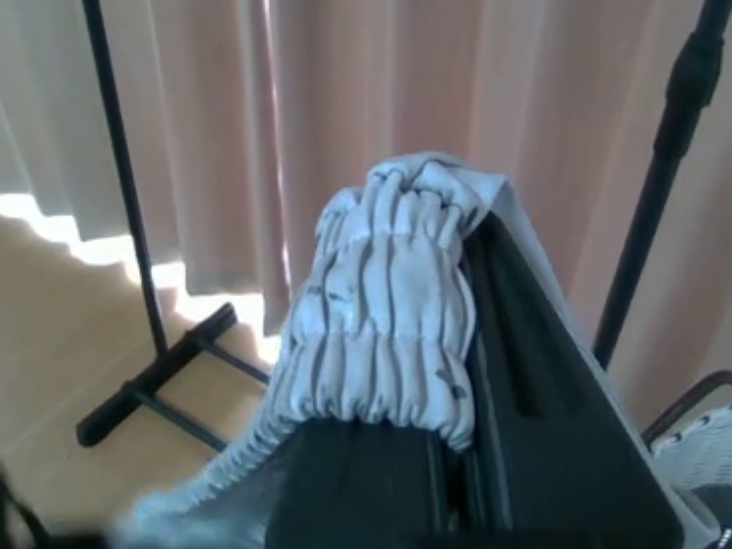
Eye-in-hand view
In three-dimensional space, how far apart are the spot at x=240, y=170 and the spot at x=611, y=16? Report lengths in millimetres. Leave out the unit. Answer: 693
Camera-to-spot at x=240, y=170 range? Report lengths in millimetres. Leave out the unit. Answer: 1157
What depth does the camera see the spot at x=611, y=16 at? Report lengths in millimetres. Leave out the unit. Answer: 669
